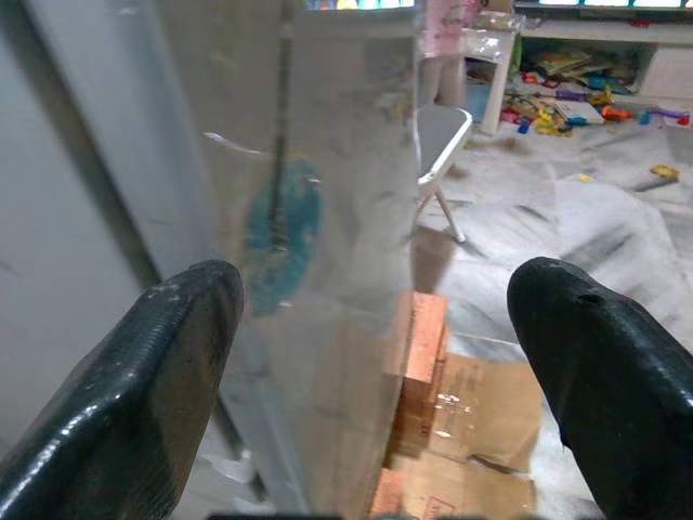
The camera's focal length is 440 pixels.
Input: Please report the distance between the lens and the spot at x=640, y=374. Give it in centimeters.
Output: Around 6.1 centimeters.
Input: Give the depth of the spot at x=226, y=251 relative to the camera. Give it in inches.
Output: It's roughly 6.5 inches from the lens.
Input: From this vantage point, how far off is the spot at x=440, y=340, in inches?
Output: I'd estimate 32.7 inches.
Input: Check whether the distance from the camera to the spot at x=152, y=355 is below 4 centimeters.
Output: No.
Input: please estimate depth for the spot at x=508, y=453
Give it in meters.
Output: 0.815 meters or so.
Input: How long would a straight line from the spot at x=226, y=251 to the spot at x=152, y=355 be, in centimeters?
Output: I get 10.7 centimeters.
